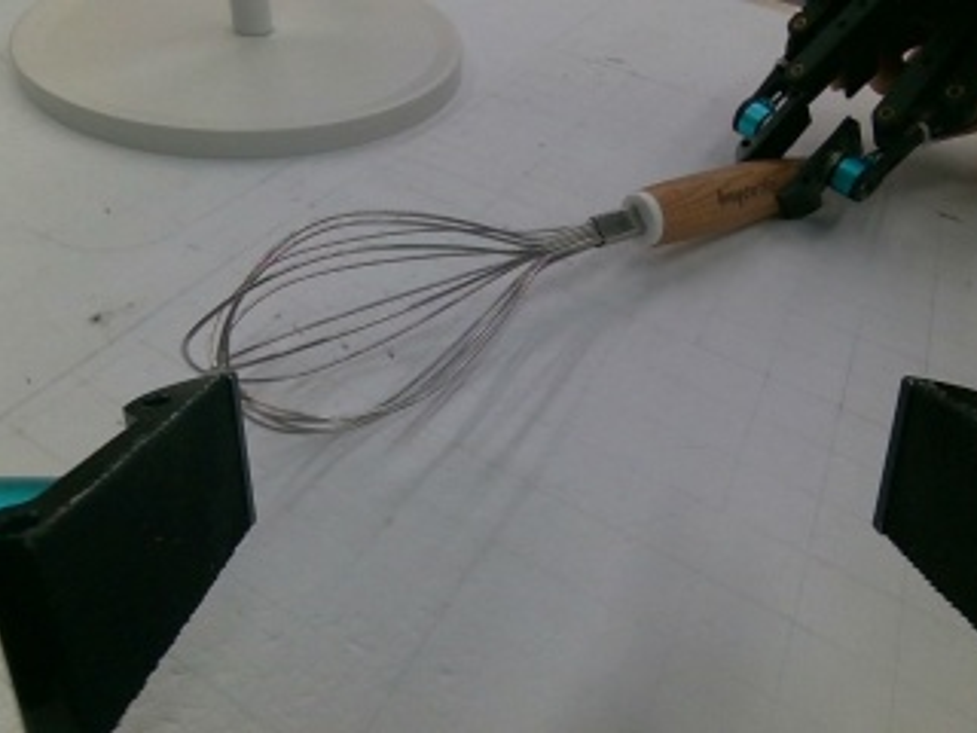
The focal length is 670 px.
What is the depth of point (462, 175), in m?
0.284
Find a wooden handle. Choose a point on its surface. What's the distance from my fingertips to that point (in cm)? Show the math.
Where the fingertips would meet: pixel (554, 410), depth ≈ 11.4 cm
Wooden handle: pixel (697, 206), depth ≈ 25.0 cm
Forward = object depth − fingertip depth = 25.0 − 11.4 = 13.6 cm
Right of the fingertips ≈ 6.6 cm
Down from the fingertips ≈ -6.8 cm
Total distance = √(forward² + right² + down²) = √(13.6² + 6.6² + (-6.8)²) = 16.6 cm
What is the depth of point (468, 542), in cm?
16.2
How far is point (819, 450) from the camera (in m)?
0.198
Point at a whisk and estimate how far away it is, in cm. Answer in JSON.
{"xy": [386, 291], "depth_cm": 22.4}
